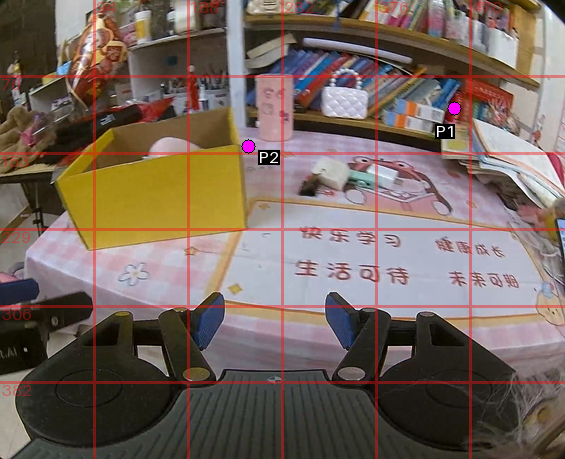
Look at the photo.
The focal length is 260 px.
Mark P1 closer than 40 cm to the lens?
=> no
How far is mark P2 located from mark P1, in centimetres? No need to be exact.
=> 63
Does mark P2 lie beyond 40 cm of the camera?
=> yes
